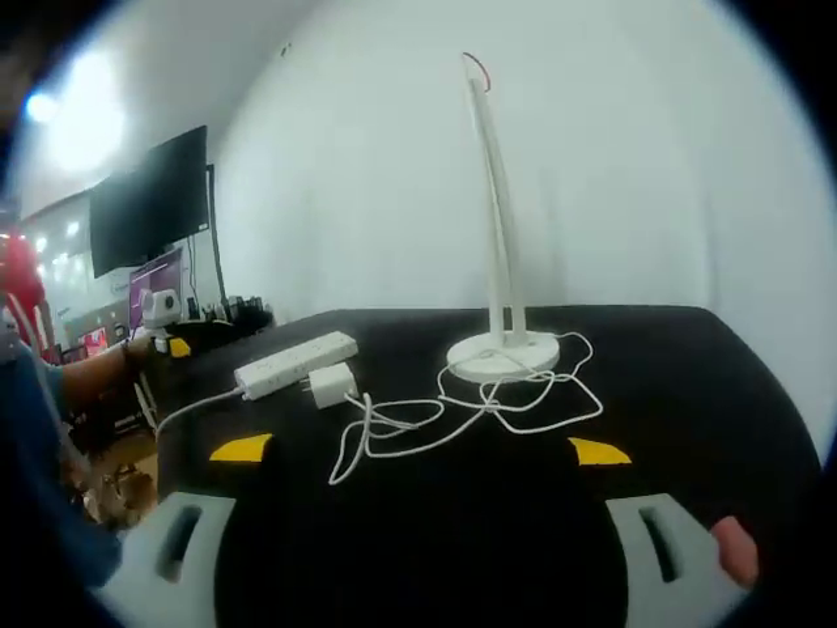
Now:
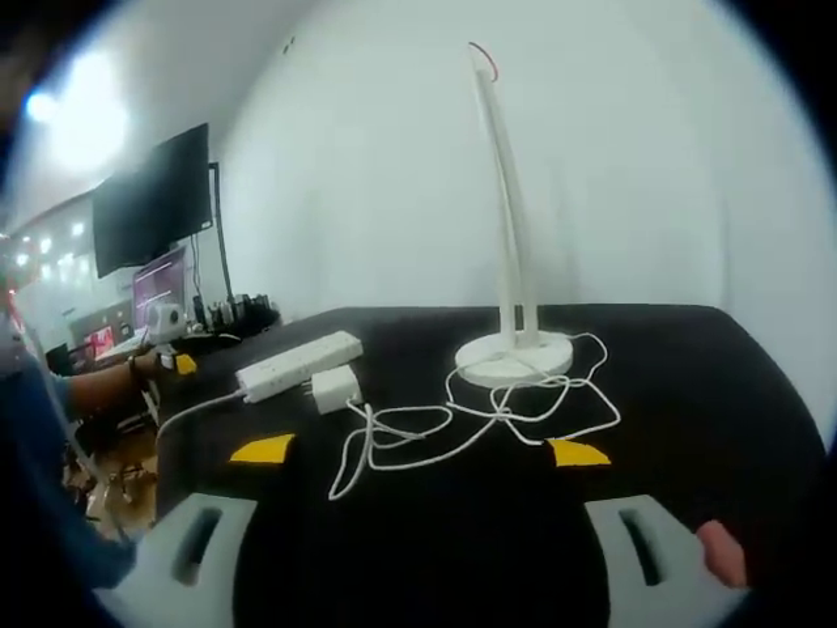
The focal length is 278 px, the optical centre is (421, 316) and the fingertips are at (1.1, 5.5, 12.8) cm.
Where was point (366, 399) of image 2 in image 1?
[364, 393]
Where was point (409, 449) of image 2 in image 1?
[404, 438]
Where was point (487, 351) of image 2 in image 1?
[477, 349]
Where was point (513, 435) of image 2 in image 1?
[500, 424]
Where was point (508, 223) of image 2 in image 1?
[497, 226]
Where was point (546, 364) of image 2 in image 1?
[533, 361]
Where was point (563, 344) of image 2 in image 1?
[550, 343]
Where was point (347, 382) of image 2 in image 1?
[344, 378]
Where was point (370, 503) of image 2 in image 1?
[368, 487]
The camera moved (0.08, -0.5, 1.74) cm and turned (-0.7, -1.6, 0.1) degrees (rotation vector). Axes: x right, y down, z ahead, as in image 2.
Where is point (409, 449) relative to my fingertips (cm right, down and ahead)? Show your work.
Same point in image 1: (404, 438)
Lens distortion: too large to triangulate
Depth ≈ 20.4 cm
Right of the camera ≈ -0.9 cm
Down from the camera ≈ 10.7 cm
From the fingertips = (right, down, depth) − fingertips = (-0.9, 10.7, 20.4) − (1.1, 5.5, 12.8) = (-2.0, 5.2, 7.6) cm
If I closed now, would that point be between the fingertips? no
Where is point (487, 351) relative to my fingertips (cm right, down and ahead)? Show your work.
Same point in image 1: (477, 349)
Lens distortion: small
Without the rotation = (477, 349) rotated by (0.7, 1.6, -0.1) degrees = (485, 346)
Disparity in y = 346 − 351 = -5 px, too small to triangulate
Depth ≈ 34.4 cm
Right of the camera = (x − centre x) × depth / focal length = (487 − 421) × 34.4 / 278 = 8.2 cm
Down from the camera = (y − centre y) × depth / focal length = (351 − 316) × 34.4 / 278 = 4.3 cm
From the fingertips = (right, down, depth) − fingertips = (8.2, 4.3, 34.4) − (1.1, 5.5, 12.8) = (7.1, -1.2, 21.6) cm
If I closed now, would that point be between the fingertips? no
